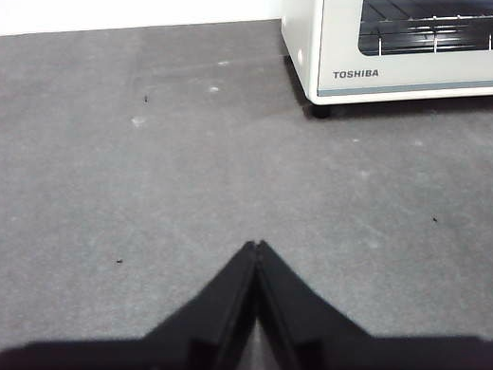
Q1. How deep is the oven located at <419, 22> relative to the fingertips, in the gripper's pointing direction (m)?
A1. 0.278 m.

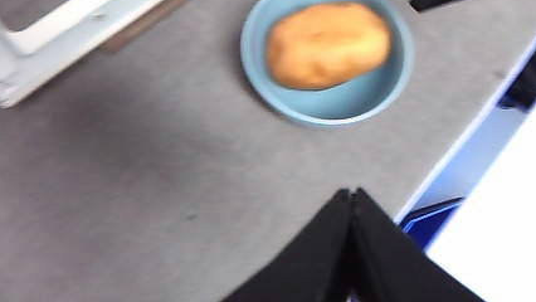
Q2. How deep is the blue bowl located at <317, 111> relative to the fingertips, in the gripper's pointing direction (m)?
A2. 0.304 m.

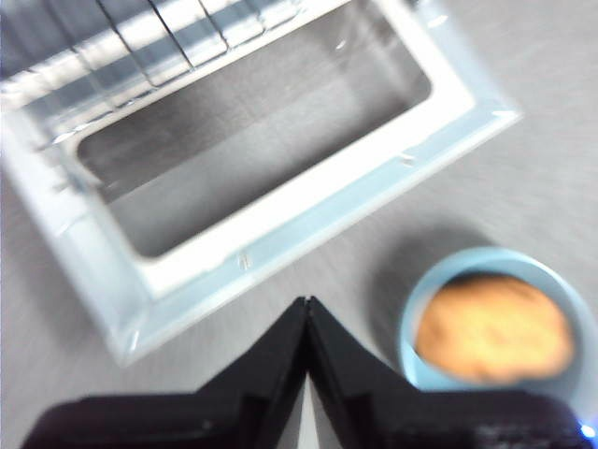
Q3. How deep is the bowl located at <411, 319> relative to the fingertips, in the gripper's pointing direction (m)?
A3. 0.129 m.

